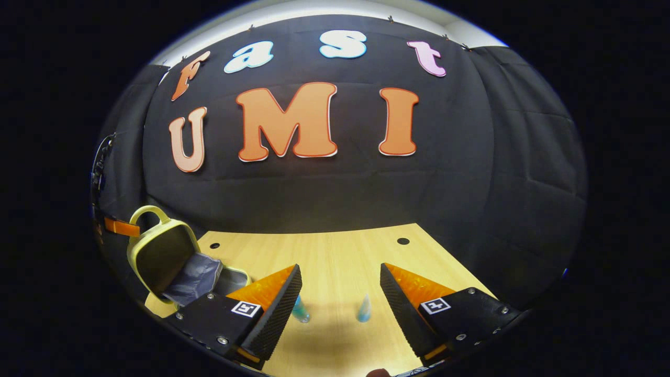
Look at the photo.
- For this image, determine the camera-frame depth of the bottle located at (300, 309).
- Roughly 9.8 inches
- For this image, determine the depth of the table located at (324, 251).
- Roughly 22.7 inches
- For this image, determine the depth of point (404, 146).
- Roughly 23.0 inches
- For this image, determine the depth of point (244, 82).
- Roughly 16.4 inches
